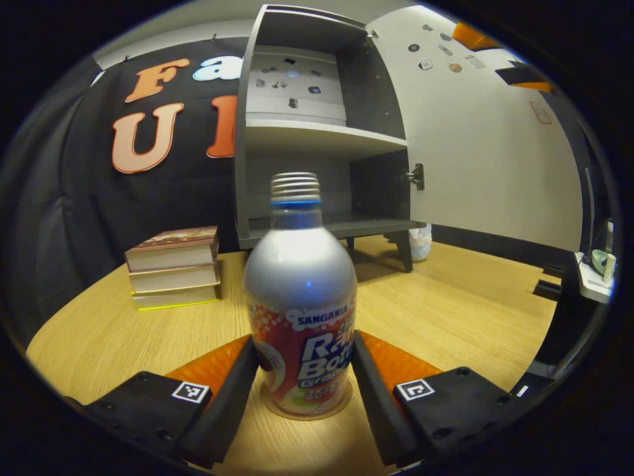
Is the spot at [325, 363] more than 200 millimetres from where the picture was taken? Nope
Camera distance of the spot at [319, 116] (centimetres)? Roughly 57.3 centimetres from the viewpoint.
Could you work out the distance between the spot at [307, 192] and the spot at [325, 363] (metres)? They're about 0.101 metres apart.
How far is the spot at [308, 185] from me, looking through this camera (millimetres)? Somewhere near 99 millimetres.
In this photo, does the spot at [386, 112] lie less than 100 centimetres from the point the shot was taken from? Yep
